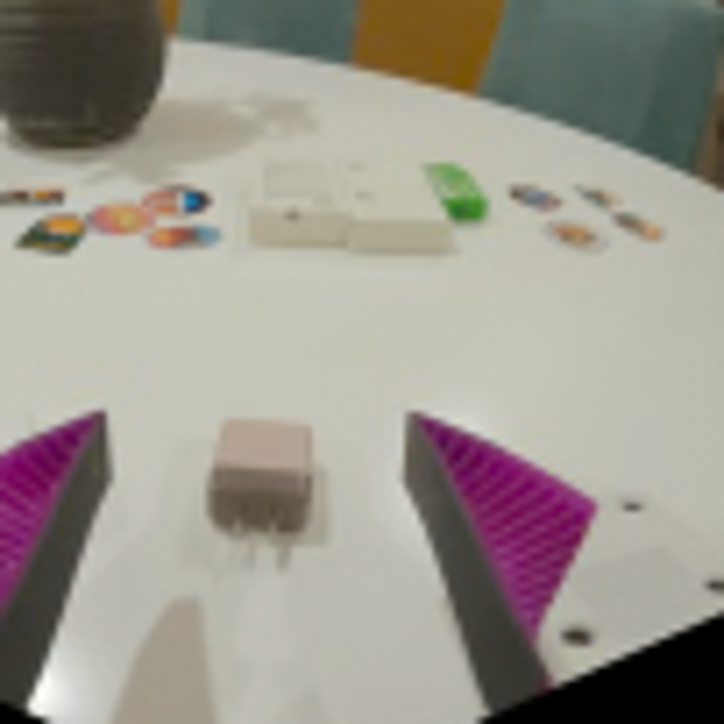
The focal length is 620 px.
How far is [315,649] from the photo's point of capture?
0.21 metres

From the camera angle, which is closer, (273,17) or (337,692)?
(337,692)

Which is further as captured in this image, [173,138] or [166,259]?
[173,138]

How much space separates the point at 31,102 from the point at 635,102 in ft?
3.34

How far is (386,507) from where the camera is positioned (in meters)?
0.27

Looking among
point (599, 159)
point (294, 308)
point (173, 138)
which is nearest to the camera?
point (294, 308)

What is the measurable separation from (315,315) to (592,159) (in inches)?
18.86

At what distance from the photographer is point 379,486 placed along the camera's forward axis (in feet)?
0.92

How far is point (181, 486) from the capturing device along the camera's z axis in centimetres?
26.4

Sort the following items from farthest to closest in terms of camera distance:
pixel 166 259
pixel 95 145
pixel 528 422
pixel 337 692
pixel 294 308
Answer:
pixel 95 145 → pixel 166 259 → pixel 294 308 → pixel 528 422 → pixel 337 692

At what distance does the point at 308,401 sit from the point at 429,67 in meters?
2.42

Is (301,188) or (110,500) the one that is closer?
(110,500)

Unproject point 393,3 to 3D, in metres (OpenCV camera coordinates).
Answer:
(0.172, -1.451, 2.259)

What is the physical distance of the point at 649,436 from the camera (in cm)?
31.7

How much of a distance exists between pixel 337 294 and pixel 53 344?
180 millimetres

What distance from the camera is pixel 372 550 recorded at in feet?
0.83

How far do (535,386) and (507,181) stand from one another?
321 mm

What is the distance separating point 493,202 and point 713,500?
35.6cm

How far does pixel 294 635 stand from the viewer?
0.22m

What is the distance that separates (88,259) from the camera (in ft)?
1.30

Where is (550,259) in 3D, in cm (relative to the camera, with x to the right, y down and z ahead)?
(14.9, -7.4, 47.2)

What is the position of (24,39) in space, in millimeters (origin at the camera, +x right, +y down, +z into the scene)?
(-305, -281, 447)

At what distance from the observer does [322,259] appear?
1.430 feet
